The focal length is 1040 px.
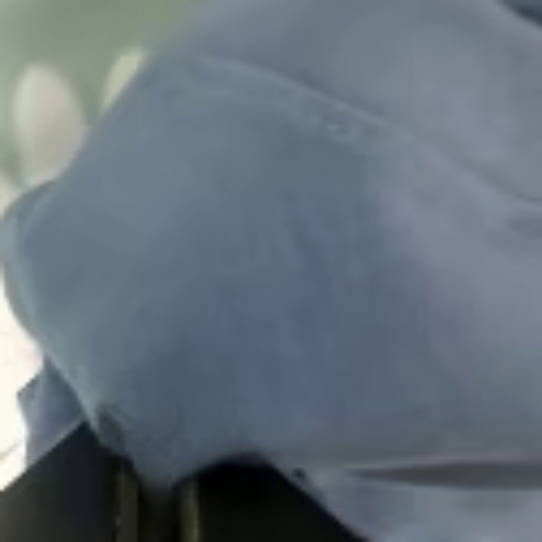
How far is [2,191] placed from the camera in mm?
189

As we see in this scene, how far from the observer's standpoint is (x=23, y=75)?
0.18 m

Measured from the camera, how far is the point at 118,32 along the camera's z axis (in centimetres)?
19.3

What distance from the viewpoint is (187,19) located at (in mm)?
195

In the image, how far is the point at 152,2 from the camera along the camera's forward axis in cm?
19.5

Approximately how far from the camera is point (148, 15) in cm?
19.5

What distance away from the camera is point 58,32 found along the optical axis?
0.611 feet
